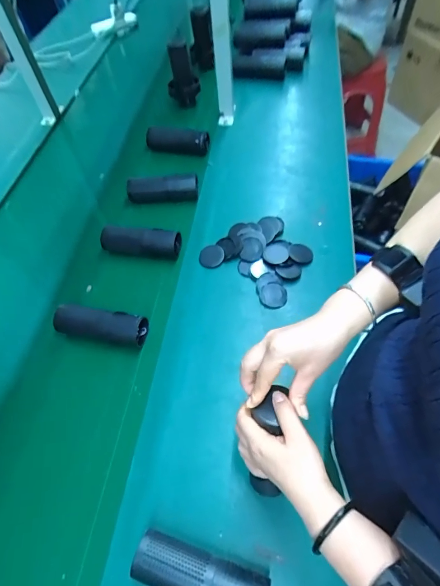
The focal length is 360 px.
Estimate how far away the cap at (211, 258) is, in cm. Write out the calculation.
Opposite edges: (199, 256), (224, 256)
Actual span: about 5.2 cm
Span in pixels = 224 - 199 = 25 px
Depth = focal length * actual span / span in pixels = 360 * 5.2 / 25 = 74.9 cm
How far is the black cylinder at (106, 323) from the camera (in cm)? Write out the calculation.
Opposite edges: (53, 318), (148, 333)
Actual span: about 17.0 cm
Span in pixels = sqrt((148 - 53)^2 + (333 - 318)^2) = 96 px
Depth = focal length * actual span / span in pixels = 360 * 17.0 / 96 = 63.8 cm
